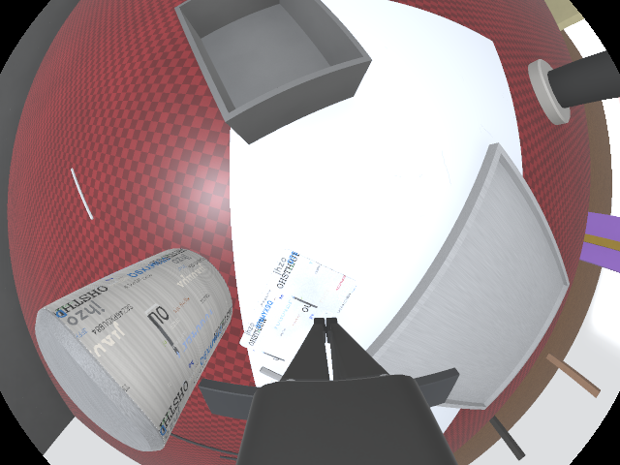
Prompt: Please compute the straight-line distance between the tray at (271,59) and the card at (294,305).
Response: 0.168 metres

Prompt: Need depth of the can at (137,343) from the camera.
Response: About 0.050 metres.

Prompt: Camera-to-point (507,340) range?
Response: Around 0.157 metres.

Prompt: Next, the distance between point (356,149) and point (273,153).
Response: 0.052 metres

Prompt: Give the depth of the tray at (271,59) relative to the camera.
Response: Depth: 0.112 metres.

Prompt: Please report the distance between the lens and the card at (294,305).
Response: 0.140 metres, roughly.

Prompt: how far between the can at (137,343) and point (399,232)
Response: Approximately 0.150 metres.

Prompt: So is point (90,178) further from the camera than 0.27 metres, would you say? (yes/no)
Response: No.

